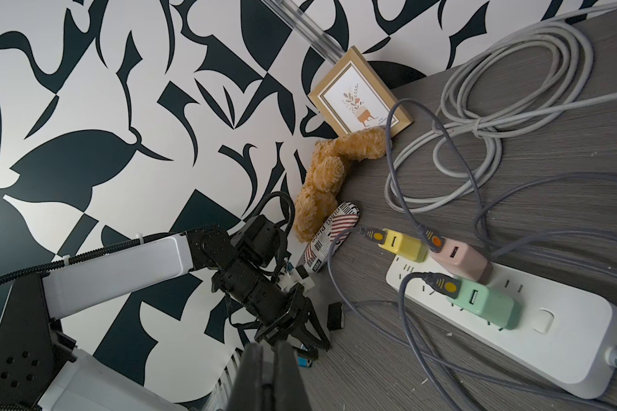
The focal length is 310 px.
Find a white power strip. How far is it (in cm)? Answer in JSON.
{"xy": [563, 336], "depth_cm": 25.2}
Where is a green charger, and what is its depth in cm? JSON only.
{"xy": [484, 301], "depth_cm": 27.1}
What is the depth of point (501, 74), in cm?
50.0
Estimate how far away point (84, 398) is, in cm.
36.7
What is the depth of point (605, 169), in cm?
31.4
